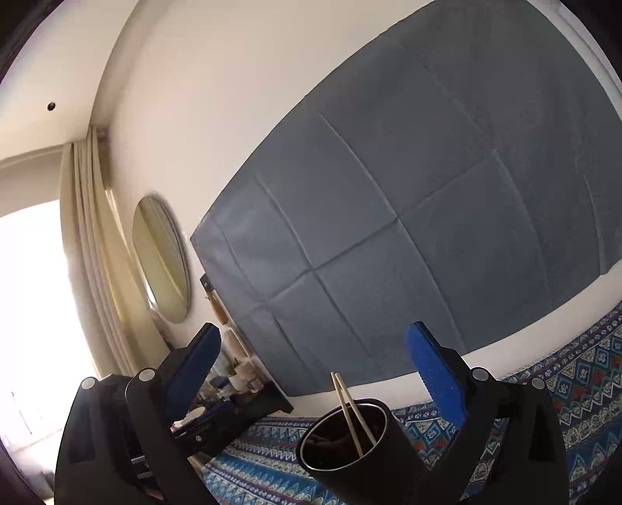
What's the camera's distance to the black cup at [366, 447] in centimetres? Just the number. 20.5
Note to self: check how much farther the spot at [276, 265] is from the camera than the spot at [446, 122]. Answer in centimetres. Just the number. 26.2
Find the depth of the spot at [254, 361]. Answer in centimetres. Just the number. 72.4
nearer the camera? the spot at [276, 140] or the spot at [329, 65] spot at [329, 65]
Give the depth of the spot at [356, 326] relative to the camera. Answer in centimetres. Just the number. 48.7
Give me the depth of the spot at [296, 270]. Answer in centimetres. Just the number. 53.0
